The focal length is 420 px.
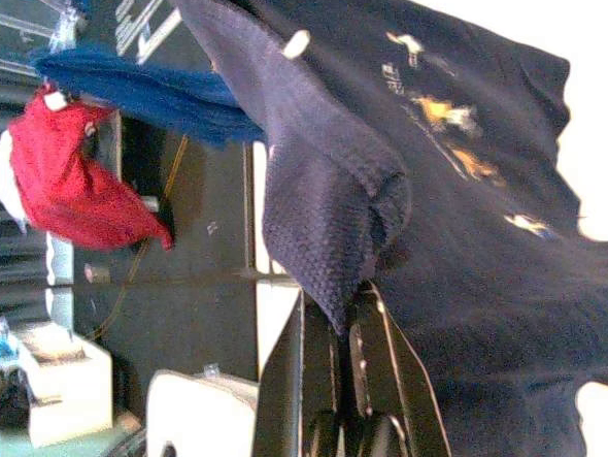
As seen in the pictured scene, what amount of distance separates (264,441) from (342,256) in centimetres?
3.4

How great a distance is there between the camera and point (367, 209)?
0.088 m

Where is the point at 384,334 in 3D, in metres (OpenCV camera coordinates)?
(0.014, 0.018, 0.071)

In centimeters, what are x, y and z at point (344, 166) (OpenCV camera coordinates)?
(0.9, -1.3, 8.9)

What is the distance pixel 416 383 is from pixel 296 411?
0.020m

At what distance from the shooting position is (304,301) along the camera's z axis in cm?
7.8

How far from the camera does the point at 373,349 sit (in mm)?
70

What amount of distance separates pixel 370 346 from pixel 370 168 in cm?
3.7

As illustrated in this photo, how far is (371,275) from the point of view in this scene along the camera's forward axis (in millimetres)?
81

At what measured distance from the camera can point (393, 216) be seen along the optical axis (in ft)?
0.295

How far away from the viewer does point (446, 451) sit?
0.062 m

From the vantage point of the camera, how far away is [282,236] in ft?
0.286

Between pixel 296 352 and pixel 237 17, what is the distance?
112 mm

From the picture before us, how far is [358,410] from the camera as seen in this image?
0.218 ft

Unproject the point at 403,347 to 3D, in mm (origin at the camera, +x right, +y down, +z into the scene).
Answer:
(17, 20, 71)

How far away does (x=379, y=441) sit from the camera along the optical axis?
62 mm
